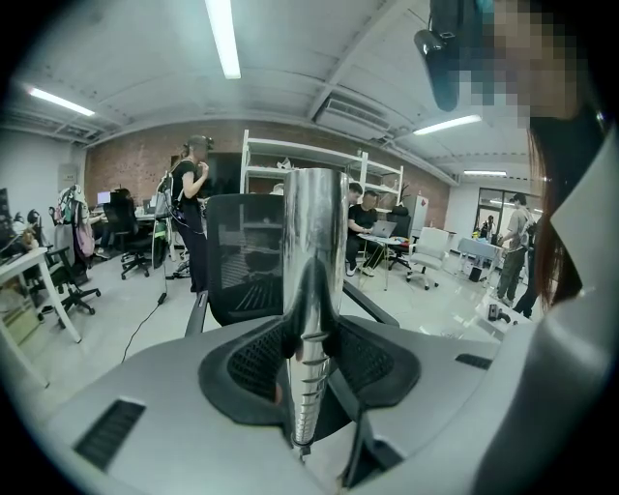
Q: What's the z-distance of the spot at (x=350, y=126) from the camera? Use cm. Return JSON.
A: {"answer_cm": 240}
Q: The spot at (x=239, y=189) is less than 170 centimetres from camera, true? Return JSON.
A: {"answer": false}
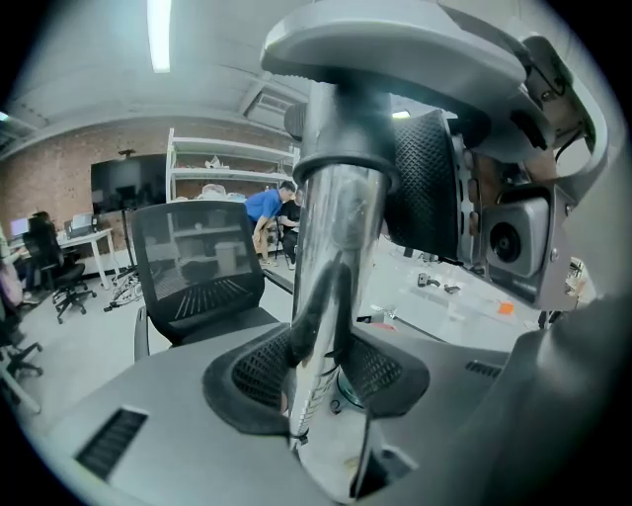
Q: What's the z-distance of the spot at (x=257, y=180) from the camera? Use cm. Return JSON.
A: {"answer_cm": 269}
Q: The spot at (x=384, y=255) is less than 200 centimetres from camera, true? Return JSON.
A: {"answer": false}
